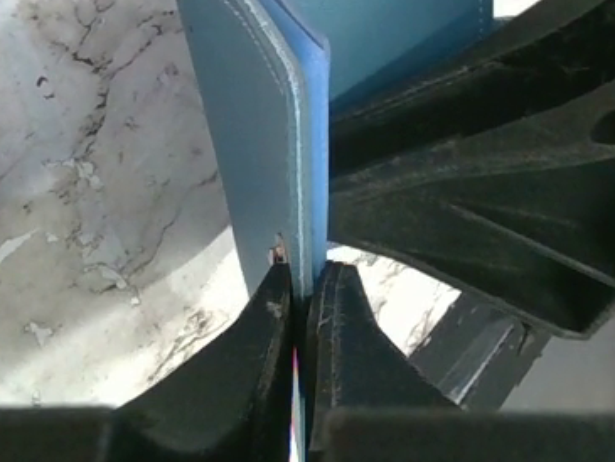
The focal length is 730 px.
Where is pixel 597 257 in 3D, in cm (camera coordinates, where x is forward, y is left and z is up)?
(16.6, -6.7, -0.6)

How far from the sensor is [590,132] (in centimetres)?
14.0

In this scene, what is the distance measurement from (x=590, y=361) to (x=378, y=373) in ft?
1.949

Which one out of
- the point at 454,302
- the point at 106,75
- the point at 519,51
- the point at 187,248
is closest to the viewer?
the point at 519,51

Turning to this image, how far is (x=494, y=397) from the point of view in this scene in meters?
0.464

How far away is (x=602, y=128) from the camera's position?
14.0cm

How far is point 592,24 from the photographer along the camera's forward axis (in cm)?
15.8

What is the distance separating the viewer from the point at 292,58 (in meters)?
0.115

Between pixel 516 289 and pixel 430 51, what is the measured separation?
65 millimetres

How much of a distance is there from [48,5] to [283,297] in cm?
9.7

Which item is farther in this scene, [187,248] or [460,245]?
[187,248]

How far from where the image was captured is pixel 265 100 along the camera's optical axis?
12.8 centimetres

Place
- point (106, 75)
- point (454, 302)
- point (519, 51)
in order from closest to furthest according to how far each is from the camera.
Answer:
1. point (519, 51)
2. point (106, 75)
3. point (454, 302)

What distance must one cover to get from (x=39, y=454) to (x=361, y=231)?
150mm

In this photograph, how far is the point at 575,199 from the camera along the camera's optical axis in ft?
0.539

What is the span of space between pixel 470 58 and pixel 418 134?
0.075 feet

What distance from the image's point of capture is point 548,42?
0.164m

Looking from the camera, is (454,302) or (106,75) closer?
(106,75)

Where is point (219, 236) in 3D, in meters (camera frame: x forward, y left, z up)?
(0.235, 0.028, -0.002)

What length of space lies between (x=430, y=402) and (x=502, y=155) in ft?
0.278

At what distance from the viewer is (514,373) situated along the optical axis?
483mm

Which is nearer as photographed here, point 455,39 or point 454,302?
point 455,39

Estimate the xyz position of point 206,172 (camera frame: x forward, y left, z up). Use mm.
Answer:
(223, 30, 18)
